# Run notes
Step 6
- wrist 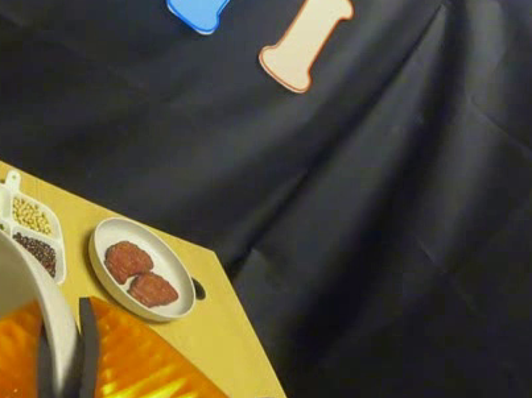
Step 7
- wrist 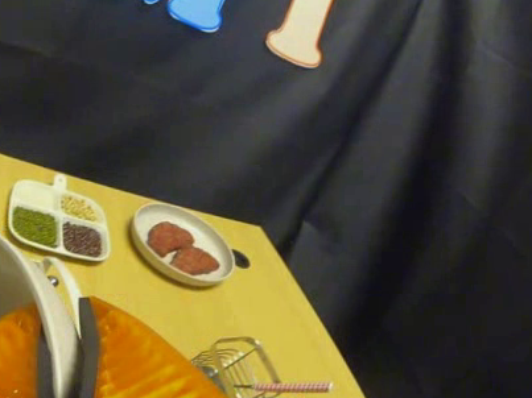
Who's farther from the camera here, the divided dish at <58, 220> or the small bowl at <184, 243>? The small bowl.
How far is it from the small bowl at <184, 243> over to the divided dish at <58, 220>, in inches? 8.2 inches.
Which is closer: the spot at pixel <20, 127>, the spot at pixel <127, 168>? The spot at pixel <20, 127>.
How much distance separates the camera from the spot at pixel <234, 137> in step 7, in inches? 40.4 inches.
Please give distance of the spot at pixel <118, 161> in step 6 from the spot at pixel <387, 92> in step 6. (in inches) 30.6 inches.
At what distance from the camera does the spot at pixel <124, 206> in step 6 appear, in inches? 35.9 inches.
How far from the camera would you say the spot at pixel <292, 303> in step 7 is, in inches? 28.6 inches.
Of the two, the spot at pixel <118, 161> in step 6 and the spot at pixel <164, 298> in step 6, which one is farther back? The spot at pixel <118, 161> in step 6.
